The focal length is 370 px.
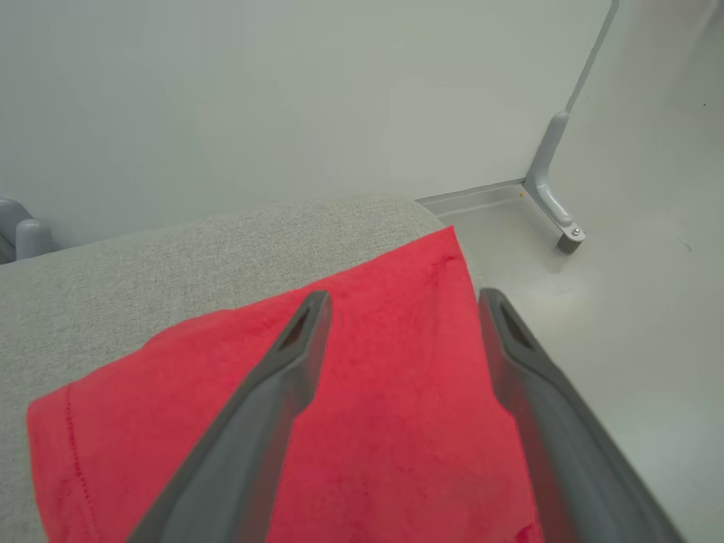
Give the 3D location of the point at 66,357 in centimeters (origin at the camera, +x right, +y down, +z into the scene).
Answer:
(-17.8, 5.2, 23.0)

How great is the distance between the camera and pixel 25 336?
0.781 ft

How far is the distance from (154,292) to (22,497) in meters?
0.13

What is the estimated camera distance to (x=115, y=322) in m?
0.25

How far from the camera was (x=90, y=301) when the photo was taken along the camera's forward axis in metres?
0.26

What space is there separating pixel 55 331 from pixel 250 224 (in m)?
0.14

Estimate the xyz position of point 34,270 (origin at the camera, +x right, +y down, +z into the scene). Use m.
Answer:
(-0.237, -0.001, 0.275)

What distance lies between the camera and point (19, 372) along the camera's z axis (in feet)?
0.73

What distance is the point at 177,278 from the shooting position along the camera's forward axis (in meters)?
0.27

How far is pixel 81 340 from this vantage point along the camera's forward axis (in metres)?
0.24

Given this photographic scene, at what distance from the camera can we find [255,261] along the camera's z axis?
27.9cm

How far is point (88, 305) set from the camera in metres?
0.26

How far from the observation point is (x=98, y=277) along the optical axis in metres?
0.27

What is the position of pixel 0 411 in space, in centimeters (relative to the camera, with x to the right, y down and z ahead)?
(-20.0, 7.7, 20.8)
